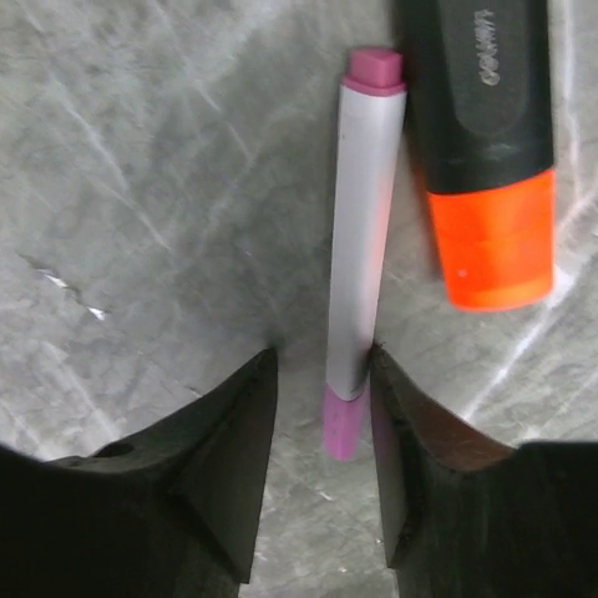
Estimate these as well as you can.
Estimate the orange cap @ (493,233)'s real width, not how big it looks in the image.
A: 26 millimeters
B: 13 millimeters
-> A
Is the white pen @ (374,90)'s width under 29 millimeters?
A: Yes
B: No
-> A
Measure how far the orange cap @ (493,233) and the white pen @ (374,90) are from each other.
A: 39 millimeters
B: 185 millimeters
C: 18 millimeters
D: 85 millimeters
-> A
I'd like the distance from the camera to the orange cap @ (493,233).
A: 58 millimeters
B: 107 millimeters
-> B
